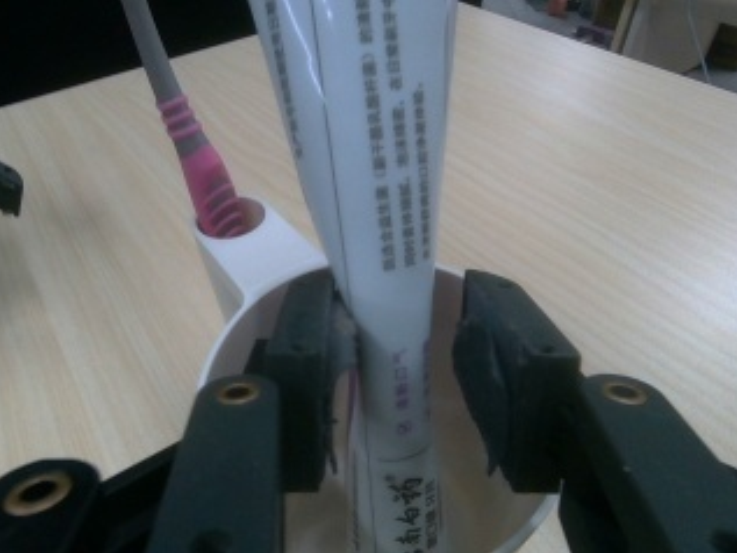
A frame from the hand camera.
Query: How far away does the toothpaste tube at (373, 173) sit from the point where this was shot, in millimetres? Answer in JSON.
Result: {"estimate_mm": 77}
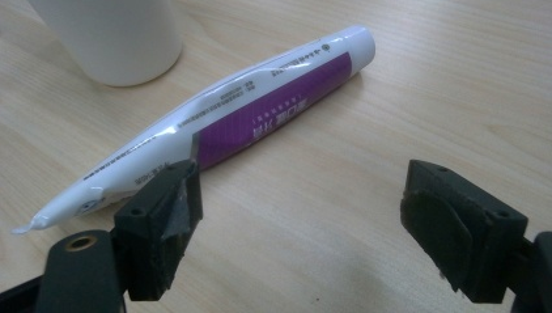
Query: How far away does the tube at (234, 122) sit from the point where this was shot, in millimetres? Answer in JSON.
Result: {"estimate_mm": 146}
